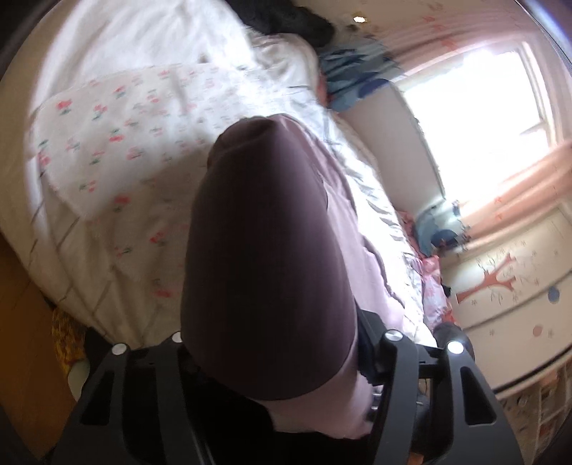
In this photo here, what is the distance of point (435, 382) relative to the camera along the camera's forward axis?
0.197ft

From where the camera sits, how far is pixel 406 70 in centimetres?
71.5

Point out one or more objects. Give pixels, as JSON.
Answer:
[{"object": "bright window", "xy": [482, 107]}]

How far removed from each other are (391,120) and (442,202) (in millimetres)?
667

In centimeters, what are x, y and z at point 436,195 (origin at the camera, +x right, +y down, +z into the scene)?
(101.7, -29.7, 122.8)

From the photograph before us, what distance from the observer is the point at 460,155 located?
107.9cm

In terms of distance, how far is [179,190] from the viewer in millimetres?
196

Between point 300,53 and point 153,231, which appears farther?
point 300,53

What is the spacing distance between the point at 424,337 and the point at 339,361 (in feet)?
2.93

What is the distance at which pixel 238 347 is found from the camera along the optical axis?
61mm

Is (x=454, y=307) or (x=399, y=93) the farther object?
(x=454, y=307)

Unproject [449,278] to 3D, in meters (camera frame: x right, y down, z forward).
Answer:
(1.434, 0.345, 1.527)

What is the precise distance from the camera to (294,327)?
0.206ft

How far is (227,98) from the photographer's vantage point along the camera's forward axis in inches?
13.68

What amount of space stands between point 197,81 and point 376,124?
108.6cm

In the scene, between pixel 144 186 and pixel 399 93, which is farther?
pixel 399 93

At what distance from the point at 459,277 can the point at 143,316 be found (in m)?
2.10

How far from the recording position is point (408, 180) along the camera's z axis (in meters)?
1.22
